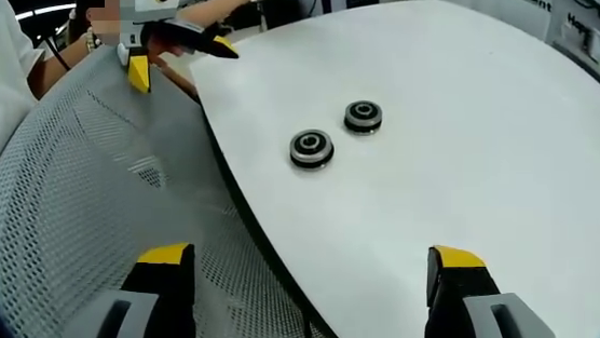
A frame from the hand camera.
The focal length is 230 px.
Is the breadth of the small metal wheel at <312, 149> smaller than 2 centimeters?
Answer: No
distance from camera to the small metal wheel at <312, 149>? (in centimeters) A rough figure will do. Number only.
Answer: 22
